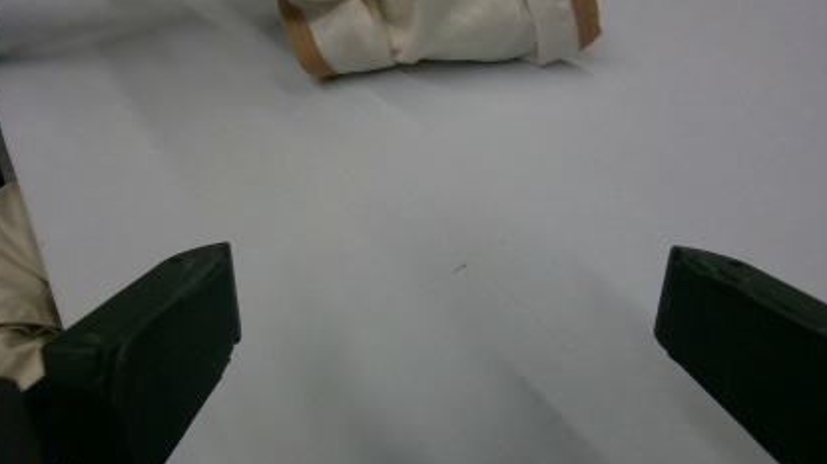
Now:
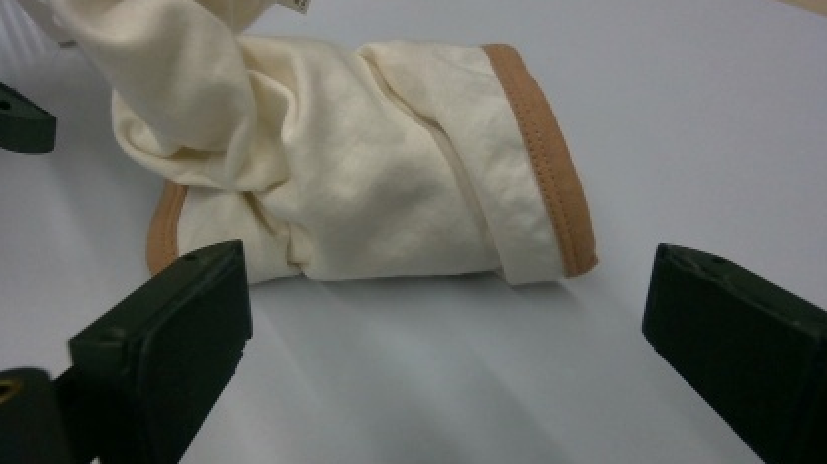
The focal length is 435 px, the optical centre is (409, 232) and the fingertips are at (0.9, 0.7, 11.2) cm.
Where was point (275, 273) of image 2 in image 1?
[380, 63]
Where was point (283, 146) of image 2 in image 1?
out of view
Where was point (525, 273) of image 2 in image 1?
[551, 49]
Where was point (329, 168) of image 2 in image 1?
out of view
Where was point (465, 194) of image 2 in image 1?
out of view
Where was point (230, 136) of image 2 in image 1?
out of view
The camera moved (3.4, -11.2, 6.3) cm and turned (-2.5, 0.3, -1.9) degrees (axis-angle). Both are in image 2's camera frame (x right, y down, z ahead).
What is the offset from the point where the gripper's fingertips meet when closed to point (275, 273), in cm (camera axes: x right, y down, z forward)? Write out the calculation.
Same point in image 1: (380, 63)
Lens distortion: small
Corrected for the turn = (380, 63) rotated by (2.5, -0.3, 1.9) degrees = (383, 40)
Shift in y = 40 − 273 = -233 px
Pixels from centre = 40 − 232 = -192 px
Depth = (focal length × move down − pixels from centre × move ahead) ÷ shift = (435 × (-11.2) − (-192) × 6.3) ÷ (-233) = (-4872 − (-1209.6)) ÷ (-233) = -3662.4 ÷ (-233) = 15.7 cm
Right of the camera = (x − centre x) × depth ÷ focal length = (275 − 409) × 15.7 ÷ 435 = -4.8 cm
Down from the camera = (y − centre y) × depth ÷ focal length = (273 − 232) × 15.7 ÷ 435 = 1.5 cm
Offset = (right, down, depth) − fingertips = (-4.8, 1.5, 15.7) − (0.9, 0.7, 11.2) = (-5.7, 0.8, 4.5) cm
Would the fingertips close on that exact spot? no
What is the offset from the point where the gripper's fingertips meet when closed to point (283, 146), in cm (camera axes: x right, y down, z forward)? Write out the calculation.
Same point in image 1: out of view, so can't triangulate
Estimated depth ≈ 12.7 cm
Right of the camera = (x − centre x) × depth ÷ focal length = (283 − 409) × 12.7 ÷ 435 = -3.7 cm
Down from the camera = (y − centre y) × depth ÷ focal length = (146 − 232) × 12.7 ÷ 435 = -2.5 cm
Offset = (right, down, depth) − fingertips = (-3.7, -2.5, 12.7) − (0.9, 0.7, 11.2) = (-4.6, -3.2, 1.5) cm
Would the fingertips close on that exact spot? no
